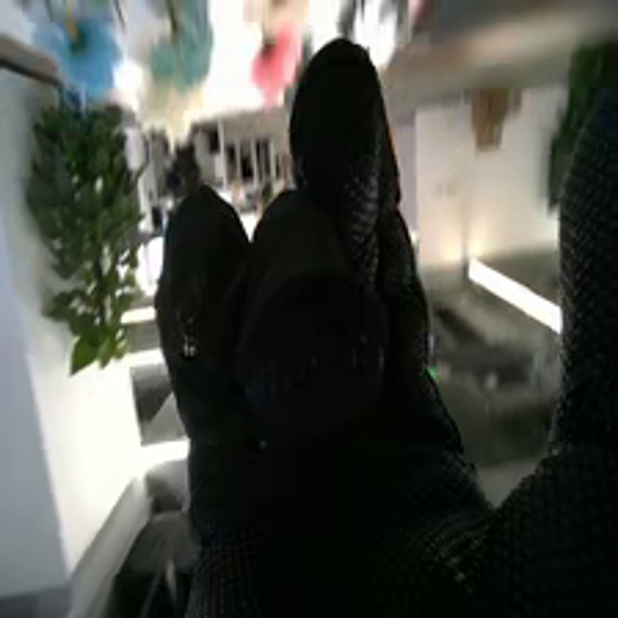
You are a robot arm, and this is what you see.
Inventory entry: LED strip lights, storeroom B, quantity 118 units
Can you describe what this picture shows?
A dark, textured gripper or gloved hand fills the middle of a blurry, brightly lit indoor scene, with green leaves on the left and colourful shapes hanging along the top.
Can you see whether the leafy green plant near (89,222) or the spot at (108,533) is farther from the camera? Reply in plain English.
The farther one is the spot at (108,533).
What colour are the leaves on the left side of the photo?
Dark green
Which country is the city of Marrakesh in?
Marrakesh is in Morocco.
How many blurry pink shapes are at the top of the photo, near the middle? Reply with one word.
One
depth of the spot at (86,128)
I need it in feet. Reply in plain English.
6.9 feet, roughly.
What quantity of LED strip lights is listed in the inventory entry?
The entry lists 118 units of LED strip lights.
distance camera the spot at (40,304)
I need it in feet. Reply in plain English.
I'd say 7.1 feet.
